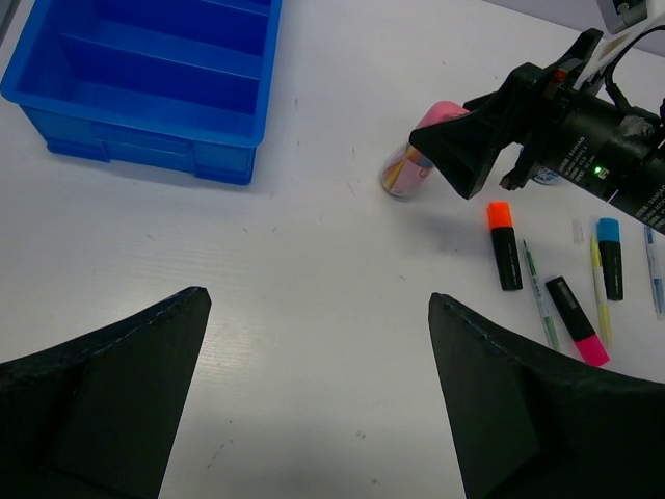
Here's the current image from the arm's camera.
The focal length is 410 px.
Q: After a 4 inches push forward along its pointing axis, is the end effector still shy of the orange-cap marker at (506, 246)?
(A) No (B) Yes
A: B
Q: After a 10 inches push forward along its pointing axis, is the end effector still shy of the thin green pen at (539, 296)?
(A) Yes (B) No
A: B
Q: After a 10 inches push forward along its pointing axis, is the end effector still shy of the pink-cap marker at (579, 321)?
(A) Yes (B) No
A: B
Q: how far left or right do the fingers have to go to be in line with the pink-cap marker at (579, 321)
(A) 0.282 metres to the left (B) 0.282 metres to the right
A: B
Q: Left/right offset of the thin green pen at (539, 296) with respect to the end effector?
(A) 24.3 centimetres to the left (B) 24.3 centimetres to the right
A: B
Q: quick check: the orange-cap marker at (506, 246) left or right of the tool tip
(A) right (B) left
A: A
